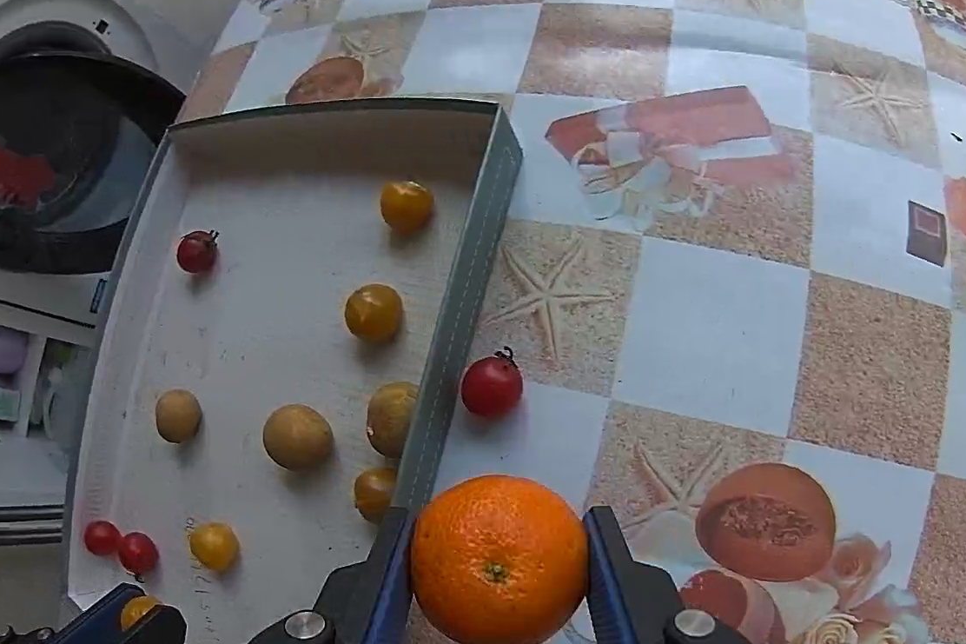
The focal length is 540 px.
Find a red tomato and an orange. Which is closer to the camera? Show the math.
Red tomato: pixel (492, 386), depth ≈ 18.4 cm
Orange: pixel (498, 558), depth ≈ 9.5 cm
Compare the depths: 9.5 < 18.4
Closer to the camera: orange
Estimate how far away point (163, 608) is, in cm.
15.5
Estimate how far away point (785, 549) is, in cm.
16.2
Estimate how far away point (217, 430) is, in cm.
23.3
